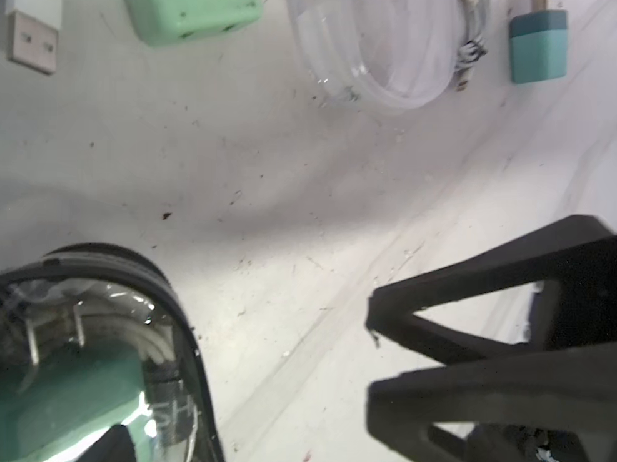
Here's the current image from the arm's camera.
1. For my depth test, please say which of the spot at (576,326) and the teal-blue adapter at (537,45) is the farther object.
the teal-blue adapter at (537,45)
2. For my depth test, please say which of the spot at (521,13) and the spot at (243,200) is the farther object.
the spot at (521,13)
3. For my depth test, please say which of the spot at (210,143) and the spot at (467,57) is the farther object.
the spot at (467,57)
